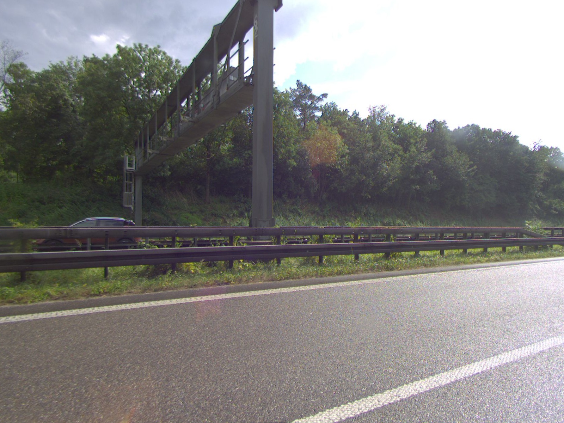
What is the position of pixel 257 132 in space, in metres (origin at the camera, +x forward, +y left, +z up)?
(9.63, 0.67, 2.10)

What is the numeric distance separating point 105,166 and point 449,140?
175 ft

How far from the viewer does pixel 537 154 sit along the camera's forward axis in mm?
67232

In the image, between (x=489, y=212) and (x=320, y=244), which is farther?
(x=489, y=212)

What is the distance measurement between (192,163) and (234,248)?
31.9 metres

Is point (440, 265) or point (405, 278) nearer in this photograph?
point (405, 278)

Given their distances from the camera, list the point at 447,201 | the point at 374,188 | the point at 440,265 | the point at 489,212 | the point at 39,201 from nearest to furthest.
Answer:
the point at 440,265 → the point at 39,201 → the point at 374,188 → the point at 447,201 → the point at 489,212

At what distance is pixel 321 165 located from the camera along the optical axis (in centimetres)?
4922

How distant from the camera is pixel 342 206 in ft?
151

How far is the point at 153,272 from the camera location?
24.3 feet

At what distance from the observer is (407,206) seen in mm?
52530

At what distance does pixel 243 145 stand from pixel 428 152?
33.5 metres

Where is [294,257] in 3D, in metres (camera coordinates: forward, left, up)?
(9.40, -0.35, -1.21)

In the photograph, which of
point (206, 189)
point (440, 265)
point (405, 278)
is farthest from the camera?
point (206, 189)

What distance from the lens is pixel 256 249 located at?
26.9ft

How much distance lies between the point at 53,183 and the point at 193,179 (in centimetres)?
1615

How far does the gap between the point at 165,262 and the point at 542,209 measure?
8550 centimetres

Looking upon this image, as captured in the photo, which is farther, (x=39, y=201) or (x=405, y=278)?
(x=39, y=201)

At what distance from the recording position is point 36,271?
21.7 ft

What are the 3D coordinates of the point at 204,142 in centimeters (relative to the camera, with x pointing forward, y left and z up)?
(3643, 809, 691)

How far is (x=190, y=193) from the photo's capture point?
3789cm

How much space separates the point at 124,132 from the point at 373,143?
112 ft

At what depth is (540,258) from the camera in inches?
481
